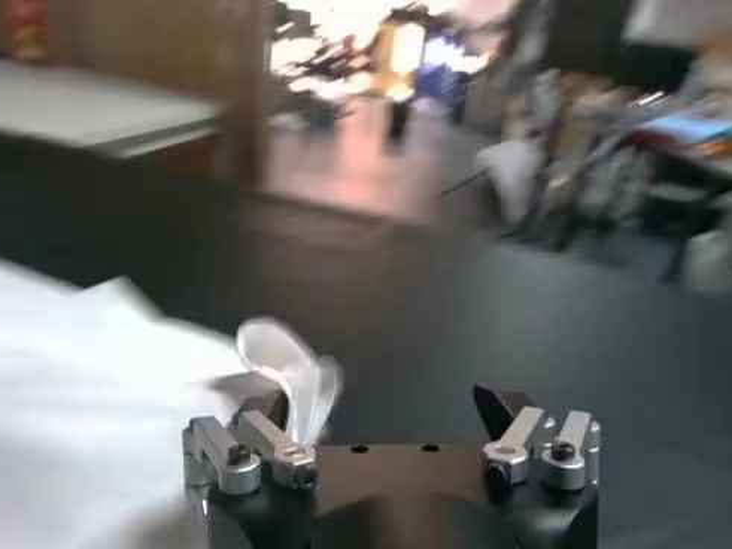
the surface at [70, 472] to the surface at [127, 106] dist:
83.4 centimetres
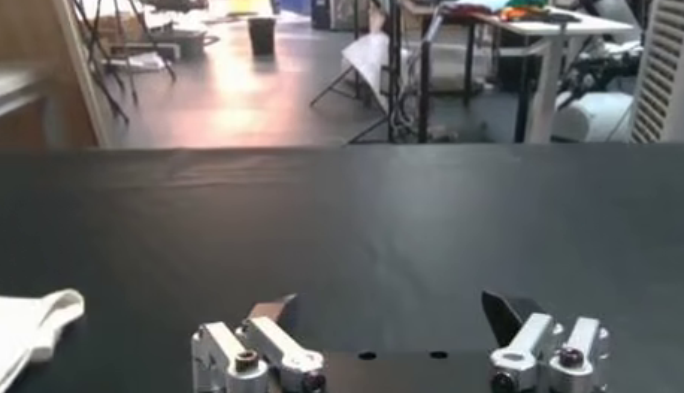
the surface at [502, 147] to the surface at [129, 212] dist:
44.4 centimetres
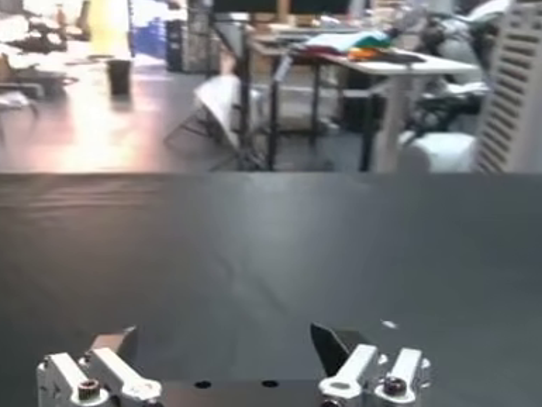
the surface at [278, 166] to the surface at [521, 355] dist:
271.1 centimetres
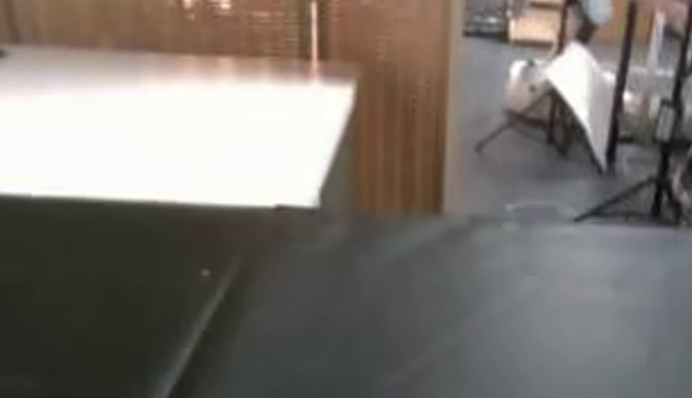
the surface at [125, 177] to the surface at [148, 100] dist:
26.7 centimetres
